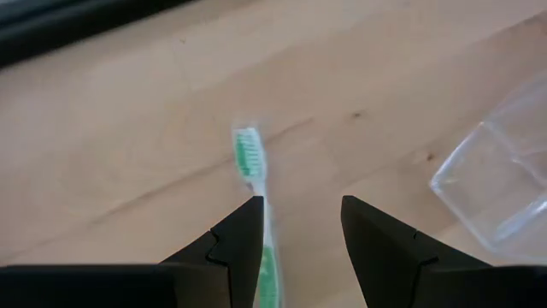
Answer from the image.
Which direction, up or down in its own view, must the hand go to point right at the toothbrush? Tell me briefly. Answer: Shift up, then it points at the toothbrush.
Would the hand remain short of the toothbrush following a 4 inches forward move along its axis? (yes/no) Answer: No.
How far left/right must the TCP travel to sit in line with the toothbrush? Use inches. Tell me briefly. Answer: Approximately 1.0 inches left.
